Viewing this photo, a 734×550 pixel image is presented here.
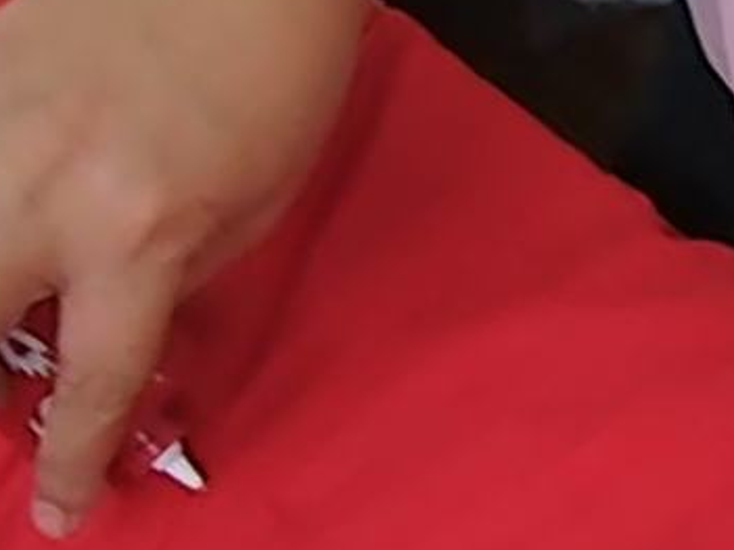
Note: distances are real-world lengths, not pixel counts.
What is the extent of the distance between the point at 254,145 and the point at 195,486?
103 mm

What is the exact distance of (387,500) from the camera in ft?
1.331

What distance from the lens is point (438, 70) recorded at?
0.487m

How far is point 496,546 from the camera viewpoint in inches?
15.43

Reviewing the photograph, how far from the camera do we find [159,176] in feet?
1.170

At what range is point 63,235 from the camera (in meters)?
0.361

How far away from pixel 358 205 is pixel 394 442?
8.1cm

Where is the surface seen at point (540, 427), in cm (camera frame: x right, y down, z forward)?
(4.9, 4.3, 40.7)

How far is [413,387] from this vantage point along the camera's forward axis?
420 mm

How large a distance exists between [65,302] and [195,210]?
3.9cm

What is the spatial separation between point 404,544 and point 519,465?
0.037 meters

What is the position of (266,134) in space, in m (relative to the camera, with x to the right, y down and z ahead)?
(-0.024, -0.035, 0.372)

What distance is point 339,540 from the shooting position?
1.322 feet

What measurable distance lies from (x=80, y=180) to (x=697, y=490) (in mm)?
177

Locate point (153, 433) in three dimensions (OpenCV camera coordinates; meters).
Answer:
(-0.055, 0.042, 0.405)

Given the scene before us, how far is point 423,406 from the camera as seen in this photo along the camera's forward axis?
417 millimetres

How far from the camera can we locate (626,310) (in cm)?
42.5
